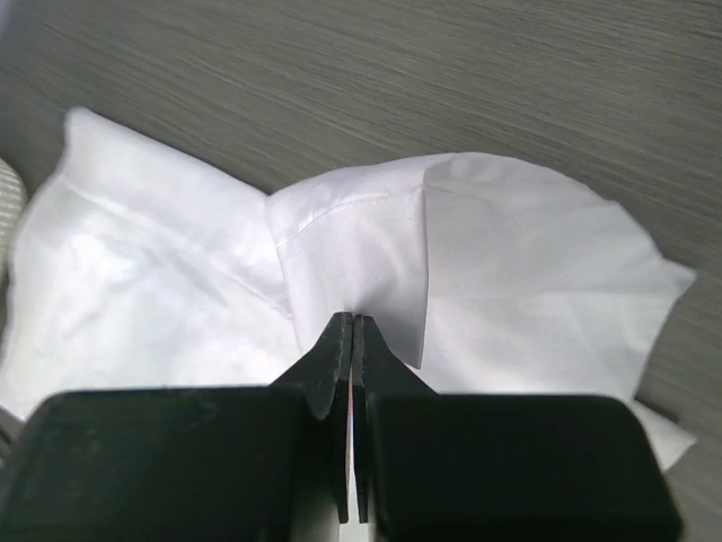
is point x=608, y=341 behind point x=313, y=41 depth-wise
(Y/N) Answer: N
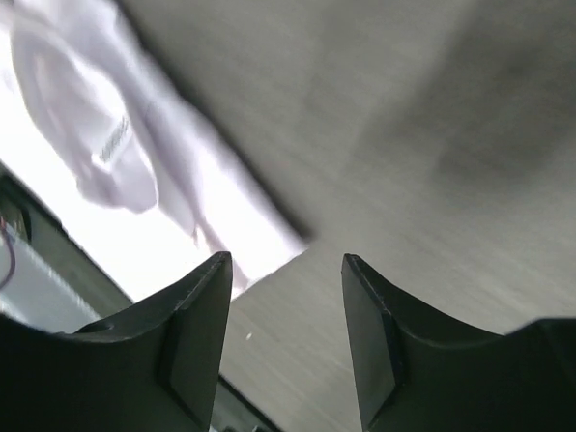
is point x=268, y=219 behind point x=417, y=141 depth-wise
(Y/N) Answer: Y
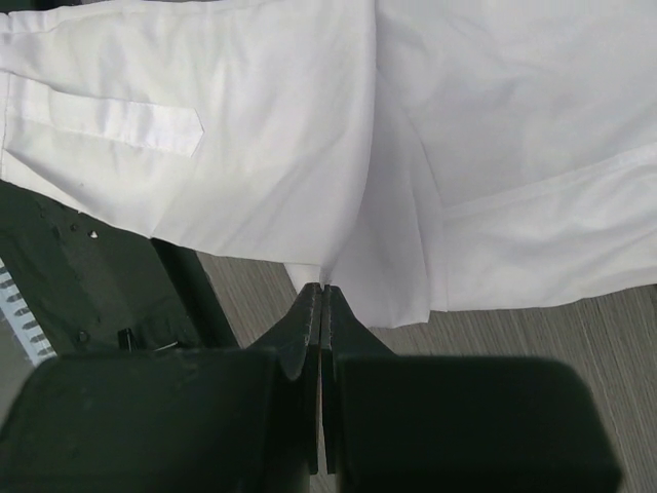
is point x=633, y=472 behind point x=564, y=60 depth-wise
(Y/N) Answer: Y
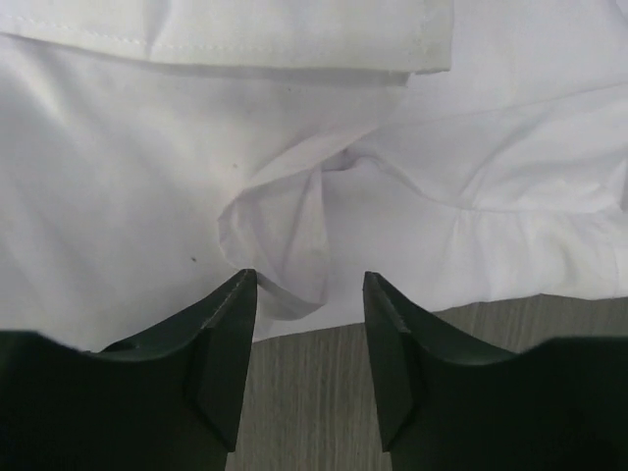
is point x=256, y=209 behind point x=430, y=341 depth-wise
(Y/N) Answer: Y
